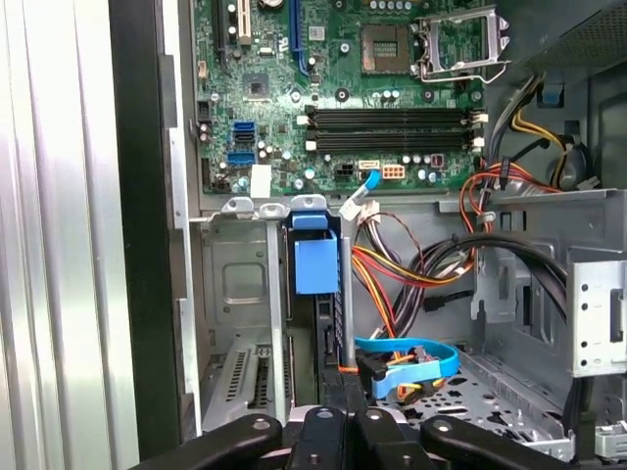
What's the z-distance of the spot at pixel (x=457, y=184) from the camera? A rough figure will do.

Approximately 34 cm

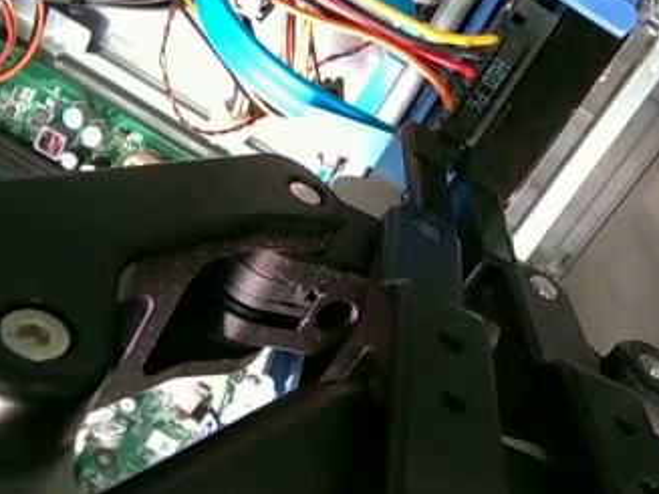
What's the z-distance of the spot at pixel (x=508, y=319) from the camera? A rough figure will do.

Approximately 12 cm

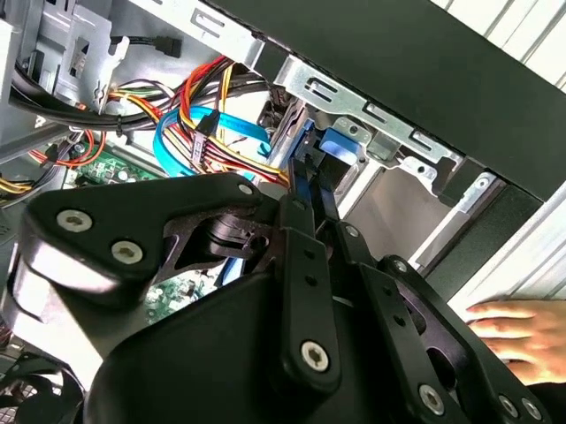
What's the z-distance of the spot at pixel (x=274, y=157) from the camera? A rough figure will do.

Approximately 17 cm

